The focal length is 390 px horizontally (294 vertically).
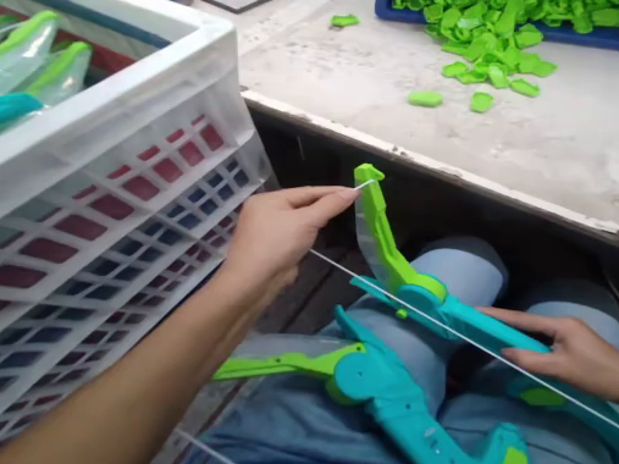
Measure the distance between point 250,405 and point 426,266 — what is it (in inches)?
9.71

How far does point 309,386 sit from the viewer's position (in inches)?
17.01

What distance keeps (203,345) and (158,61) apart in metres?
0.248

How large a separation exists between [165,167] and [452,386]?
0.429 m

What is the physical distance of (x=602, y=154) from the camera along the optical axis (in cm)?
37.3

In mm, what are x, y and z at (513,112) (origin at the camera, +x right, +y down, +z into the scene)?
(245, -184, 406)

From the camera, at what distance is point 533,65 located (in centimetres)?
42.4

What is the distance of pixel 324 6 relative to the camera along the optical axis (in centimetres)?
50.9

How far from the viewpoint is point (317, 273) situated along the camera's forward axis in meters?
1.077

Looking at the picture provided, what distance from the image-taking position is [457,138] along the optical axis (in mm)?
395

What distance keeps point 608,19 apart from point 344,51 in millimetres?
408

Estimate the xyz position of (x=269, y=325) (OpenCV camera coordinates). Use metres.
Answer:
(-0.079, 0.270, 1.026)

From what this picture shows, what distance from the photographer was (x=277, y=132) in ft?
1.587

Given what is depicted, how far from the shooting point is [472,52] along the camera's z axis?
0.431 metres

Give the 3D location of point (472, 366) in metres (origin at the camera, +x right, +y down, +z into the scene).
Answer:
(0.176, 0.182, 0.442)

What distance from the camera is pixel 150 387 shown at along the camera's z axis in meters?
0.277
